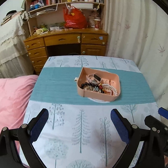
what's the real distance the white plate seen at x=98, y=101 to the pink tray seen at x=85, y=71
about 6.3 inches

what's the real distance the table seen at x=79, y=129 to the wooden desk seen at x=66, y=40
about 39.4 inches

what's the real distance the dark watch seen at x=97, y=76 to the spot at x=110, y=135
about 10.2 inches

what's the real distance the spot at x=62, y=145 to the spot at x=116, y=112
about 8.7 inches

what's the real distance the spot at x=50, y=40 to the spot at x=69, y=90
about 35.1 inches

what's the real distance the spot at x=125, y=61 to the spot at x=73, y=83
about 16.6 inches

